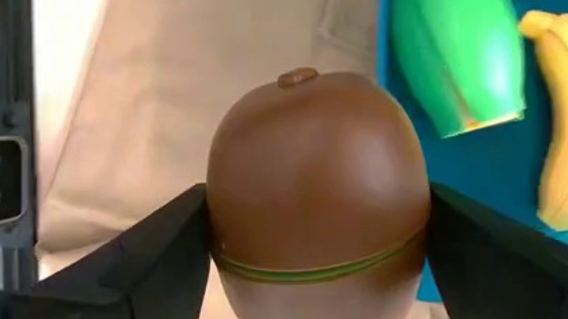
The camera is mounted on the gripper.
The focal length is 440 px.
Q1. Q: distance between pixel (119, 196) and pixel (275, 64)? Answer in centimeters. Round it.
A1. 11 cm

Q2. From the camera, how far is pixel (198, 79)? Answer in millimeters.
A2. 226 mm

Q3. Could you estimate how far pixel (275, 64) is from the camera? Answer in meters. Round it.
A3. 0.22 m

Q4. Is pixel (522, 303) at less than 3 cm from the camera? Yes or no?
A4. No

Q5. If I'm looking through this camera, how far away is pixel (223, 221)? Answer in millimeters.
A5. 92 mm

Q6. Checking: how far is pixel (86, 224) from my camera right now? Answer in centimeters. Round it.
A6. 24 cm

